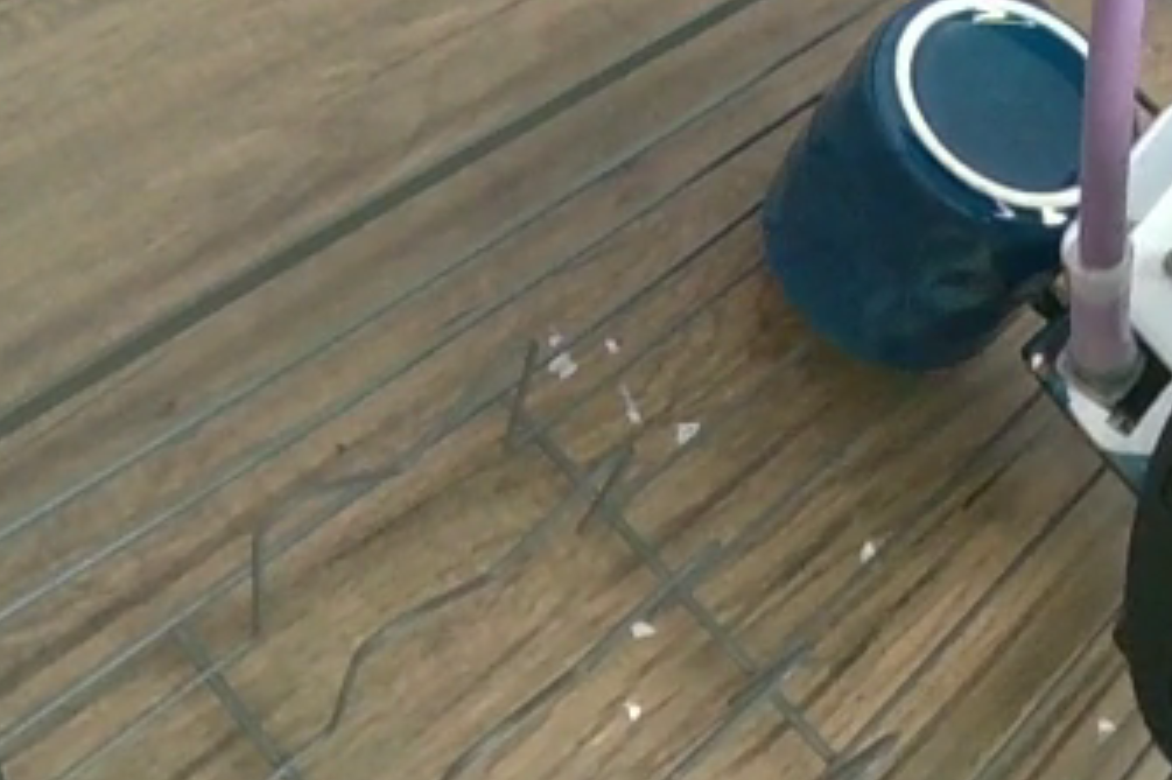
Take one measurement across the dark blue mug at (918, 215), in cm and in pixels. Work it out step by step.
Physical size ~ 10.9 cm
Edge pixels: (836, 348), (1046, 12)
Size in pixels = sqrt((1046 - 836)**2 + (348 - 12)**2) = 396 px
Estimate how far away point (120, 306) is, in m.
0.395
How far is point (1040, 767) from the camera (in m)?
0.397
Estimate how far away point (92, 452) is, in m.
0.373
